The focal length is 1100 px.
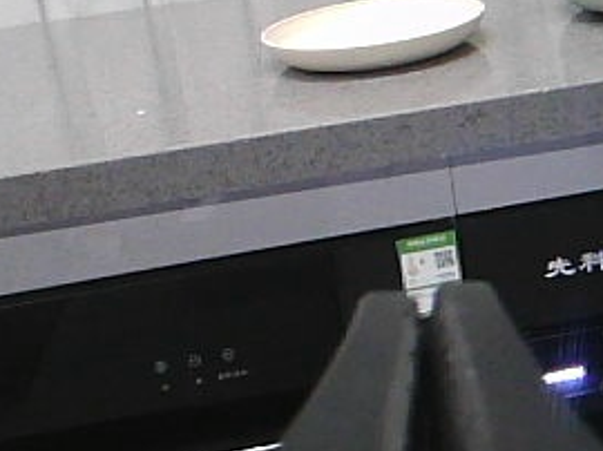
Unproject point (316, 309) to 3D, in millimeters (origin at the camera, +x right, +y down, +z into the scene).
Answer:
(11, 61, 843)

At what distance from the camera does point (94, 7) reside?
138.4 centimetres

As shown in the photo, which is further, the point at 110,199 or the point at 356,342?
the point at 110,199

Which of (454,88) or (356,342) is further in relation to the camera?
(454,88)

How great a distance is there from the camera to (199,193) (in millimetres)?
800

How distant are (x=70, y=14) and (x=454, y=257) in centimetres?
74.4

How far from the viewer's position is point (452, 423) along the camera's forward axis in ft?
0.33

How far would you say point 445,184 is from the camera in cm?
80.8

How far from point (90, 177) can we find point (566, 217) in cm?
34.5

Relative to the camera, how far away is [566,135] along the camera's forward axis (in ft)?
2.58

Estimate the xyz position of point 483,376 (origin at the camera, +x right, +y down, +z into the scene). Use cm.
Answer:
(1.6, 1.3, 9.7)

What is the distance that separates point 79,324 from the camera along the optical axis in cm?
83.9

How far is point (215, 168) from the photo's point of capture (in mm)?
792

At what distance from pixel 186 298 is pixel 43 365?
0.366ft

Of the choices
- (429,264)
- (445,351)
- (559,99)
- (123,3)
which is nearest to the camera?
(445,351)

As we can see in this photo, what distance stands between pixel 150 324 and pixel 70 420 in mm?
94

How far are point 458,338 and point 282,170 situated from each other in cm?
69.3

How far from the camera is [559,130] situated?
78.6cm

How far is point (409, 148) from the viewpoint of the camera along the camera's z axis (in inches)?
31.08

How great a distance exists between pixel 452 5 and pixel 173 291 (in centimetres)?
36.8

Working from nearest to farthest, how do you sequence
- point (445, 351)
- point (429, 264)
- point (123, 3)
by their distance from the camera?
point (445, 351) < point (429, 264) < point (123, 3)

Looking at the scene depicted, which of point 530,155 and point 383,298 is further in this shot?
point 530,155

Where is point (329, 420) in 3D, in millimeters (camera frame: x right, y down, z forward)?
(2, 16, 93)
